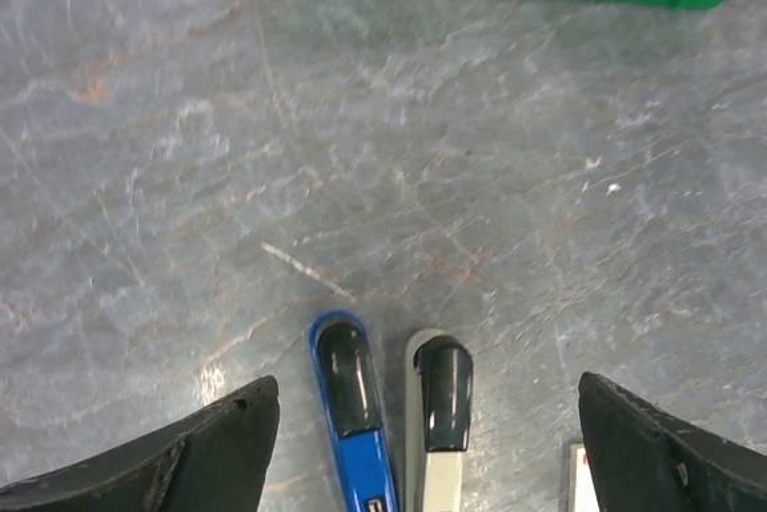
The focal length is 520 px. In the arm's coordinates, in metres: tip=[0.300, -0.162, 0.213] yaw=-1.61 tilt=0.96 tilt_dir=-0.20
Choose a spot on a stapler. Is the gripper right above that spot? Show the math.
Stapler: at (440, 460)
Spot straight below the gripper: (372, 376)
Offset right in the image: about 0.041 m
Offset up in the image: about -0.049 m
Image right, in the arm's axes = (cos(yaw), sin(yaw)) = (cos(-1.61), sin(-1.61)) = (-0.039, -0.999)
Image up, in the arm's axes = (-sin(yaw), cos(yaw)) = (0.999, -0.039)
Move = offset right * image right + offset up * image up = 0.041 * (-0.039, -0.999) + (-0.049) * (0.999, -0.039) = (-0.051, -0.039) m
New position = tip + move = (0.300, -0.162) + (-0.051, -0.039) = (0.249, -0.201) m
Distance to move = sqrt((-0.051)^2 + (-0.039)^2) = 0.064 m
Lined up (within 0.02 m)? 0.064 >= 0.02, so no
